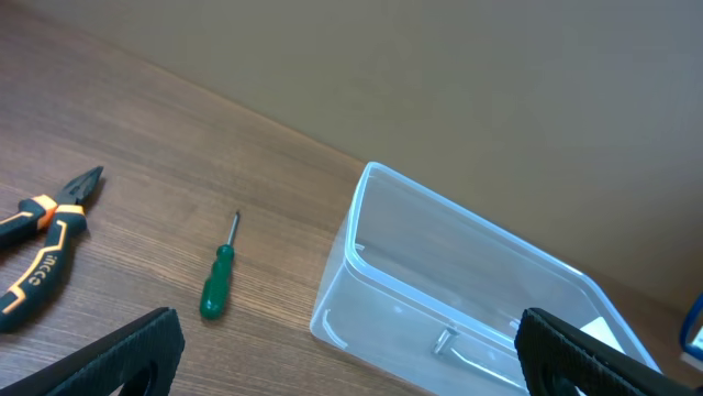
**If the gripper stays where it is, which is closer to its fingertips, the screwdriver at (215, 290) or the pliers at (45, 212)? Answer in JSON.**
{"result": "screwdriver"}

**Straight-line check: does the container at (433, 282) lie more than 22 cm from the fingertips? Answer in JSON.**
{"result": true}

